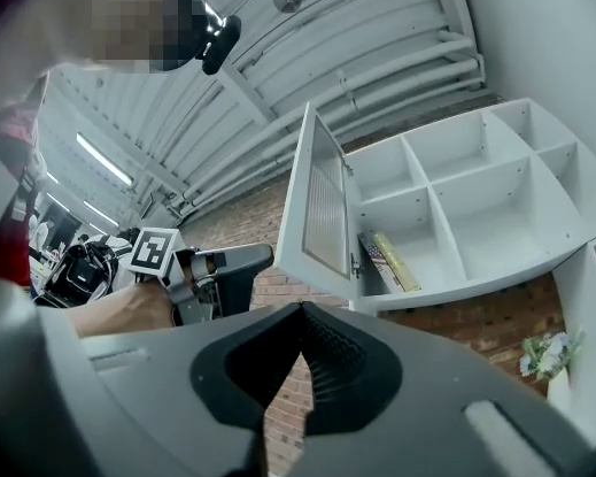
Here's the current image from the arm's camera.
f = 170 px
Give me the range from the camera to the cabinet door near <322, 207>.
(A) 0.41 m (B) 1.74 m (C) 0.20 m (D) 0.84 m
A
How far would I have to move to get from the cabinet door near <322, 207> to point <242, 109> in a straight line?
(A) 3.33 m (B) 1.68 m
B
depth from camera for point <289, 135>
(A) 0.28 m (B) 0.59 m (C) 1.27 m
C
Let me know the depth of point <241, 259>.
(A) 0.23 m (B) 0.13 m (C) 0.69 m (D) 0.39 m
A
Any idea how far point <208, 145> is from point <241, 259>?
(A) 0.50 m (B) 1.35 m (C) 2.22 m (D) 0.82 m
C
